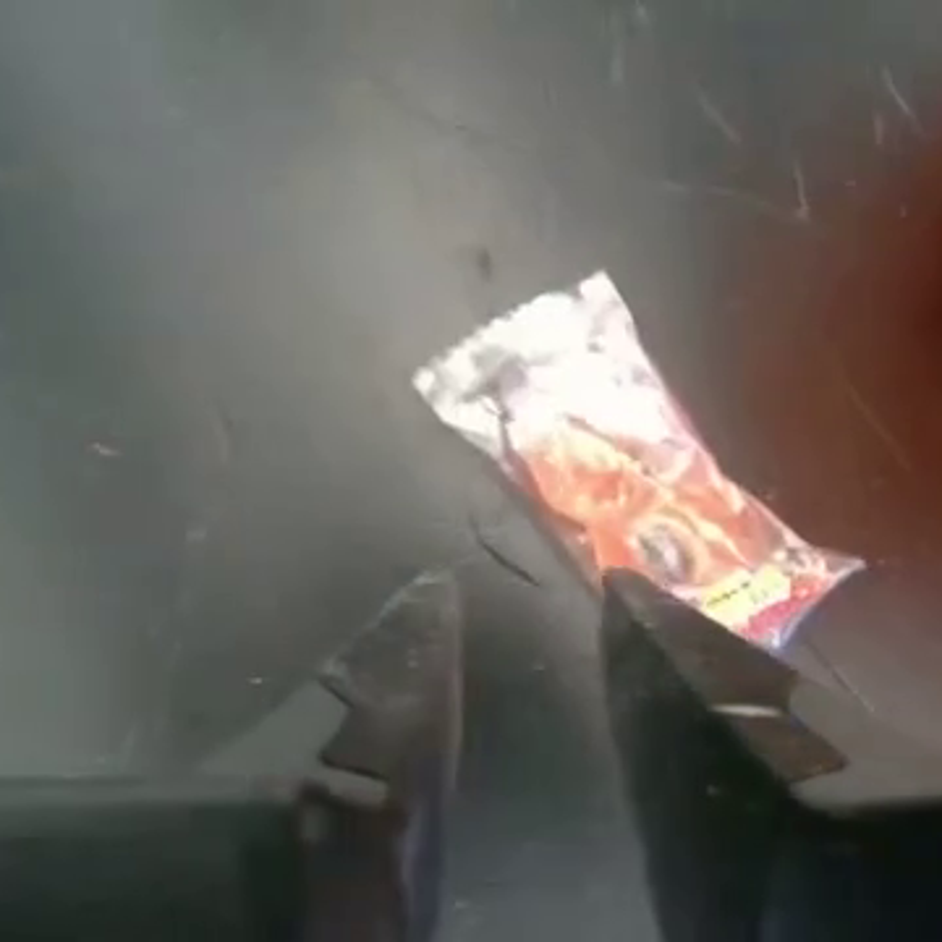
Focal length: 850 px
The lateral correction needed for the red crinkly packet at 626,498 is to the right.
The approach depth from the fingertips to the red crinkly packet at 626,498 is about 45mm.
